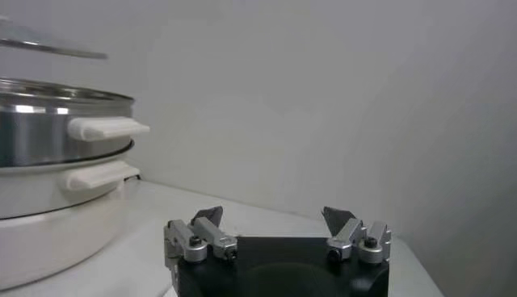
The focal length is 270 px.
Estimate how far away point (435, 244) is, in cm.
57.3
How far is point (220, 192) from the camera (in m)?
0.65
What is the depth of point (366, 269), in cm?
13.9
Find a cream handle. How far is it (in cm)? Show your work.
Position in the image: (89, 129)
Edges: (68, 130), (148, 127)
Span in pixels = √((148 - 68)² + (130 - 127)²) = 80 px
Real span ≈ 9.2 cm
Depth = focal length · real span / span in pixels = 270 · 9.2 / 80 = 31.1 cm
